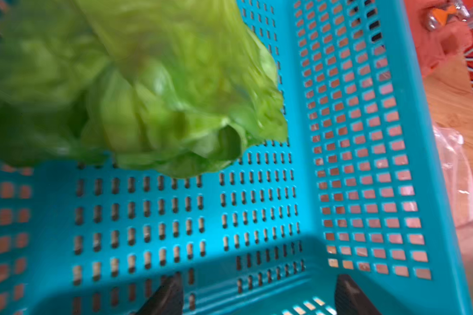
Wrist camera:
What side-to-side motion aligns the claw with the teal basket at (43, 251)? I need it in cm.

11.2 cm to the left, approximately.

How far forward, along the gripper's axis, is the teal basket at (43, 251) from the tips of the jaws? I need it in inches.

Close to 1.1 in.

